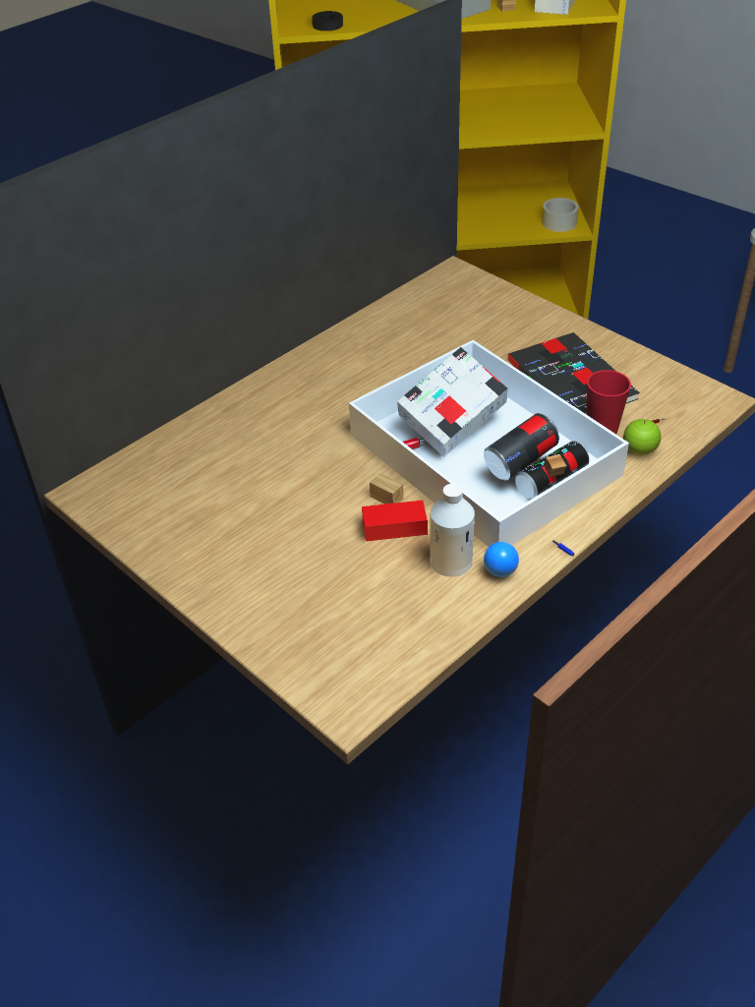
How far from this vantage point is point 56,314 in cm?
178.3

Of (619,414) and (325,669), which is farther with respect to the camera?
(619,414)

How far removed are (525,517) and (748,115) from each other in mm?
2647

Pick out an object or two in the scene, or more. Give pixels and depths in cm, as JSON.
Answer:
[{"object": "box", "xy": [452, 401], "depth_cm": 196.0}, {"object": "block", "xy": [554, 465], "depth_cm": 185.4}]

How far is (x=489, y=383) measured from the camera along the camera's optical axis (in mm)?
1969

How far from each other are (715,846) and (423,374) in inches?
42.74

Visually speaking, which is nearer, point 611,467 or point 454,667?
point 454,667

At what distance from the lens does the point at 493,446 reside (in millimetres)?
1859

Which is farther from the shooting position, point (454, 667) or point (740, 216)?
point (740, 216)

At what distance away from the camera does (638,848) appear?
1665 mm

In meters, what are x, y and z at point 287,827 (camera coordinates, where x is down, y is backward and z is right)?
(0.667, -2.267, -0.185)

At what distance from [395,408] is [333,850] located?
90.1 centimetres

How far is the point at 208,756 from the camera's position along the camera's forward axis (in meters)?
2.40

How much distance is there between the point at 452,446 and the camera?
1973 mm

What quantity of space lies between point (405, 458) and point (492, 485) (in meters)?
0.16

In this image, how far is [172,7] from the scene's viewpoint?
543.1cm

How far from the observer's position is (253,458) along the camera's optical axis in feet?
6.57

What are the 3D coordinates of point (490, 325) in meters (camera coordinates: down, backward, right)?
(-0.370, -2.284, 0.234)
